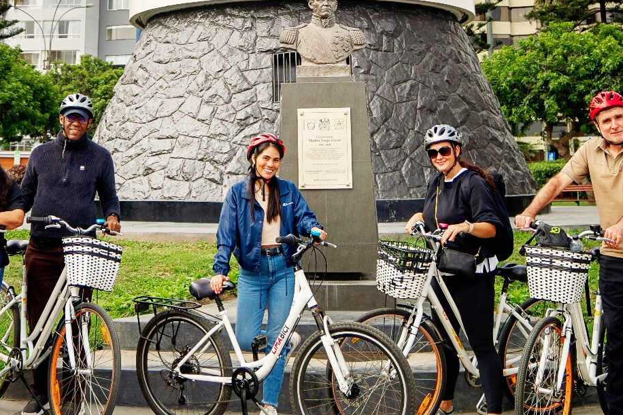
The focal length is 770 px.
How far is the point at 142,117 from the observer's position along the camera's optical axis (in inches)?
669

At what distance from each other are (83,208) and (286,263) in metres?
1.49

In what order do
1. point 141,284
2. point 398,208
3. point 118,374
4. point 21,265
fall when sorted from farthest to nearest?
point 398,208
point 21,265
point 141,284
point 118,374

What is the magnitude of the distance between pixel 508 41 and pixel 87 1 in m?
33.2

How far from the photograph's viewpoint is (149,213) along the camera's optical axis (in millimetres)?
16216

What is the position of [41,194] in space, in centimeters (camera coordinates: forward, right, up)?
(533, -187, 9)

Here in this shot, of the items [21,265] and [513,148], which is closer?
[21,265]

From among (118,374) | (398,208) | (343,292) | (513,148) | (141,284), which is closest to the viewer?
(118,374)

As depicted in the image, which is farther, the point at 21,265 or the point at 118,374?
the point at 21,265

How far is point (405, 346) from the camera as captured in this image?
4.74m

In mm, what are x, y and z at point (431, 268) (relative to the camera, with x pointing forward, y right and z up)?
(4726, 733, -374)

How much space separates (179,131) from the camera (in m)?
16.5

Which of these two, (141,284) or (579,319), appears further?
(141,284)

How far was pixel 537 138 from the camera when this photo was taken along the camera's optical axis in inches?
2226

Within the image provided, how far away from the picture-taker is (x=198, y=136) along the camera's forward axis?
1629 centimetres

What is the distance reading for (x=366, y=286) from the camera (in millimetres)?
7086

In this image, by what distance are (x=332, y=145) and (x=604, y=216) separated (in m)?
3.02

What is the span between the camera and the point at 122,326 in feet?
21.4

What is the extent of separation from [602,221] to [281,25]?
12.5m

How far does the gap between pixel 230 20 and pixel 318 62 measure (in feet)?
31.5

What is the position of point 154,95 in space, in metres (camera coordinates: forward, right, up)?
(17.02, -3.44, 2.46)

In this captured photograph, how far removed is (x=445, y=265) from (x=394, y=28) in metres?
12.8

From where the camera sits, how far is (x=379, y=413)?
4.75 m
